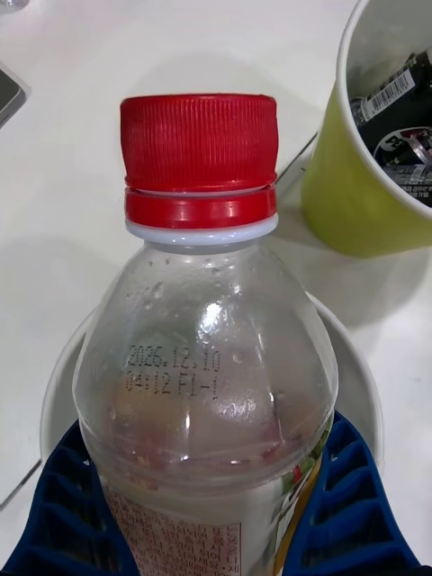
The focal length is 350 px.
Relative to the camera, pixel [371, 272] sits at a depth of forty-five centimetres.
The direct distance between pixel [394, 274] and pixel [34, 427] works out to forty-nine centimetres.
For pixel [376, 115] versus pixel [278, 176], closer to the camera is pixel [376, 115].
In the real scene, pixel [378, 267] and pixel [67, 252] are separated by forty centimetres, point to point.
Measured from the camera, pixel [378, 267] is forty-five centimetres away.
